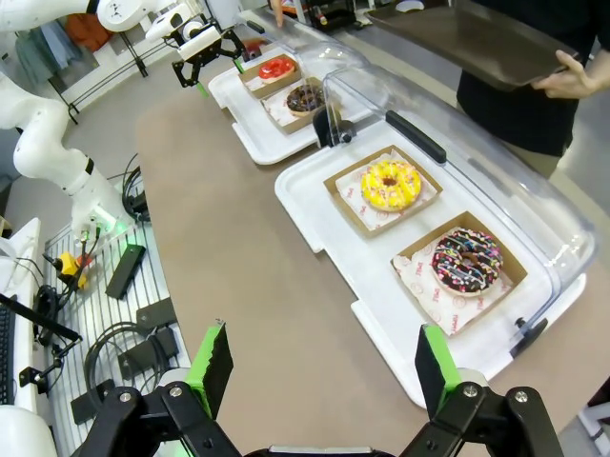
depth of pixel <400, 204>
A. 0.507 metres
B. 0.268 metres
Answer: A. 0.507 metres
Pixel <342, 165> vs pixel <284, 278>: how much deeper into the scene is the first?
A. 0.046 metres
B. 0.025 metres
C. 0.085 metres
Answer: C. 0.085 metres
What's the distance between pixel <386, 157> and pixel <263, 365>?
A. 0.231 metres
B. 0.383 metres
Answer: B. 0.383 metres
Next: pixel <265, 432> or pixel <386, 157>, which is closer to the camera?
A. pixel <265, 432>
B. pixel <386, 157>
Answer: A. pixel <265, 432>
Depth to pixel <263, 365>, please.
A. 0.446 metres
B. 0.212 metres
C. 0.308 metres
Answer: A. 0.446 metres
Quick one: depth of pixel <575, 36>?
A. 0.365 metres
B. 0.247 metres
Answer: A. 0.365 metres
